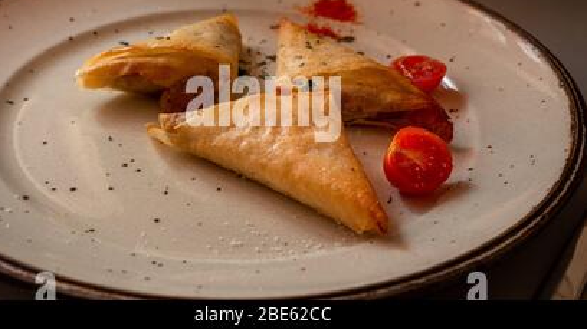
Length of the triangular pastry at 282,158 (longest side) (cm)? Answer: approx. 9.8 cm
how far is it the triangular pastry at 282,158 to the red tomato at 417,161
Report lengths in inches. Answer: approx. 2.1 in
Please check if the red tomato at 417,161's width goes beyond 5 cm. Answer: no
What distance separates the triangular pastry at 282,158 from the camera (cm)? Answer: approx. 47.6 cm
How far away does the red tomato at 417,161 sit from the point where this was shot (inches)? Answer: approx. 18.6 in
